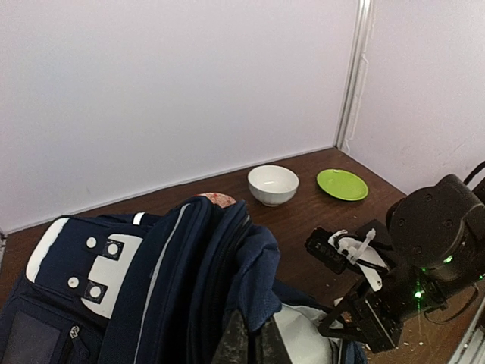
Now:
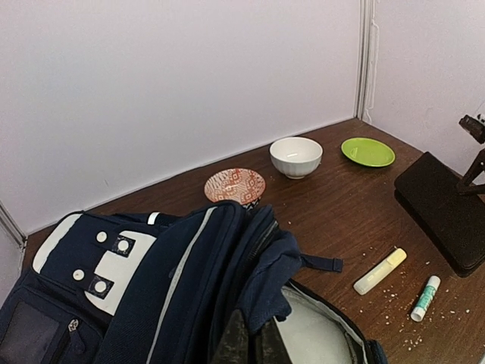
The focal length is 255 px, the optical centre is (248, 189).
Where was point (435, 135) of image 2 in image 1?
[409, 172]
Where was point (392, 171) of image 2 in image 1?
[364, 206]
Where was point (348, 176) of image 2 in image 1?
[320, 207]
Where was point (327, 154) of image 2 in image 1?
[303, 183]
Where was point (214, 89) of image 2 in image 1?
[201, 111]
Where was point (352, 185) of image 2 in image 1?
[323, 217]
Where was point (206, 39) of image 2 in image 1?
[199, 62]
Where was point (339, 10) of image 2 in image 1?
[332, 43]
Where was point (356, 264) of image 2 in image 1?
[319, 294]
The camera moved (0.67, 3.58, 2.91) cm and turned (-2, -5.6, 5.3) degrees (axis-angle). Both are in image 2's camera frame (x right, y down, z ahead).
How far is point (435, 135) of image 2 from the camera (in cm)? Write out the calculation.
Match in image 1: (409, 172)
Lens distortion: too large to triangulate
Depth by eye ≈ 65.3 cm
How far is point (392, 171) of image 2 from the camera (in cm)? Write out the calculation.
Match in image 1: (364, 206)
Lens distortion: too large to triangulate
Depth by eye ≈ 58.2 cm
